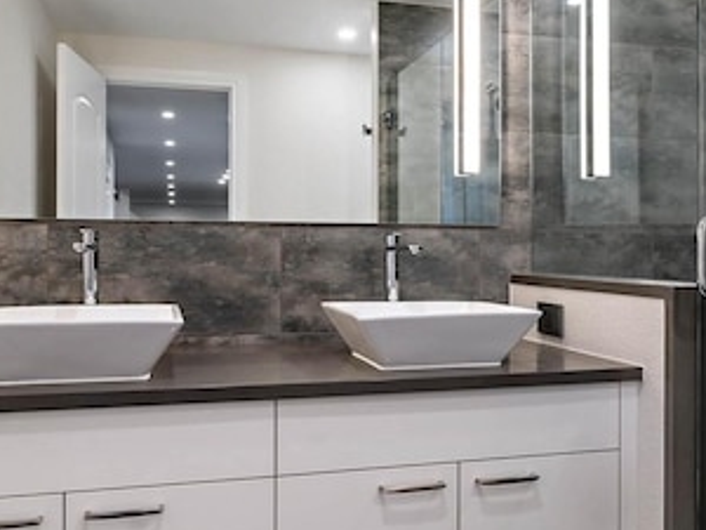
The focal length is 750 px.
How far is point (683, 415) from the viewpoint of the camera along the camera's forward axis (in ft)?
5.37

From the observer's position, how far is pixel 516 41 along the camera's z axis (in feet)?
7.99

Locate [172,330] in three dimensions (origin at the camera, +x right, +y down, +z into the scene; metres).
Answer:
(-0.36, 0.13, 1.55)

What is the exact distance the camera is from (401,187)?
2307 millimetres

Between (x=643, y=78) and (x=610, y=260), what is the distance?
1.72ft

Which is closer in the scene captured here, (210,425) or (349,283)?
(210,425)

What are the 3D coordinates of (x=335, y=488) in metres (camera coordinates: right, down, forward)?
(-0.03, 0.46, 1.58)

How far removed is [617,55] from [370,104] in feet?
2.46

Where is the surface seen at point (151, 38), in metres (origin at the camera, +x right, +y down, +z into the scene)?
(-0.57, -0.64, 2.15)

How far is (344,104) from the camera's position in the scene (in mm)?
2259

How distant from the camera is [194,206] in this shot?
2180 millimetres

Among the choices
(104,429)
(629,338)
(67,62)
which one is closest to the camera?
(104,429)

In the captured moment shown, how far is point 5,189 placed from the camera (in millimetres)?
2071

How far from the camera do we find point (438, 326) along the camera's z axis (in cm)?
168

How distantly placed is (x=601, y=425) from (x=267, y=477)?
78 cm

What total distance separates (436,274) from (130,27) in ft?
3.78

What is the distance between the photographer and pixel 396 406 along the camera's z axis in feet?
5.30

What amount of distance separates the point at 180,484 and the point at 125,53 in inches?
48.9

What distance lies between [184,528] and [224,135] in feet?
3.70

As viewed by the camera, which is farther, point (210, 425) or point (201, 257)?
point (201, 257)

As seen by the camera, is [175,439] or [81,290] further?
[81,290]

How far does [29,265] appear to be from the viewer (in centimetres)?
209

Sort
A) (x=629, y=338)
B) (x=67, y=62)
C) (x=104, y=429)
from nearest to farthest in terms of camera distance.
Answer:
1. (x=104, y=429)
2. (x=629, y=338)
3. (x=67, y=62)
